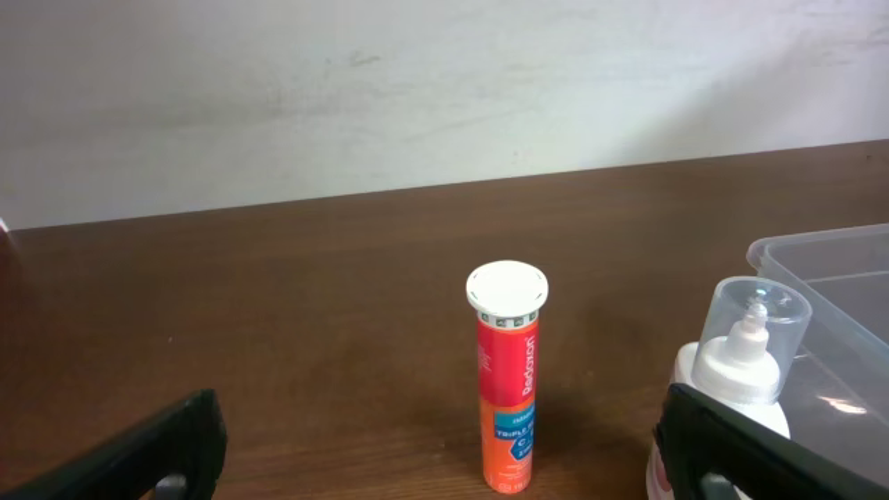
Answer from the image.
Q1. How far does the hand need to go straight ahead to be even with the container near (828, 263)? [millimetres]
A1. Close to 166mm.

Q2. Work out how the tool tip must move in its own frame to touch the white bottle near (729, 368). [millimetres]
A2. Go 119mm right, 54mm down and 76mm forward.

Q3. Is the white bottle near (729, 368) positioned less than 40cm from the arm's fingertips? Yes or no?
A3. Yes.

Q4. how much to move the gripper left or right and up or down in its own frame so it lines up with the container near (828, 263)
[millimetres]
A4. Go 228mm right and 51mm down.

